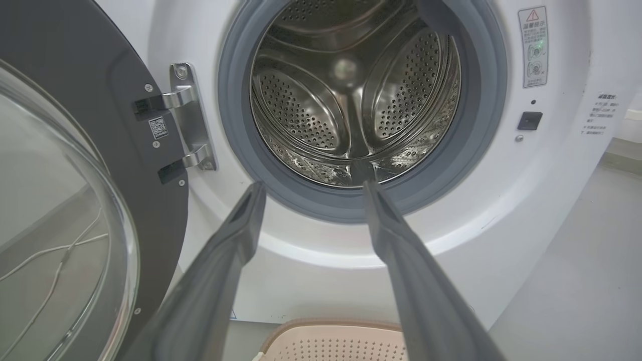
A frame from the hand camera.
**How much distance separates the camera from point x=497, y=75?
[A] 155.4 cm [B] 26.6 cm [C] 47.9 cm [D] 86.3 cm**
B

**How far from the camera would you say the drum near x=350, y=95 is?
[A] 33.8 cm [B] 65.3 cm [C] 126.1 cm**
B

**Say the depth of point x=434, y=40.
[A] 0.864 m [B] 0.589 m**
B

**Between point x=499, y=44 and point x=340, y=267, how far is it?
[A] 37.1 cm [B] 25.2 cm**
A

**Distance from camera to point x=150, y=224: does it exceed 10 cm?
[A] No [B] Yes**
B

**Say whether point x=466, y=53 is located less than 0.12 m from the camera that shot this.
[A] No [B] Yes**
A

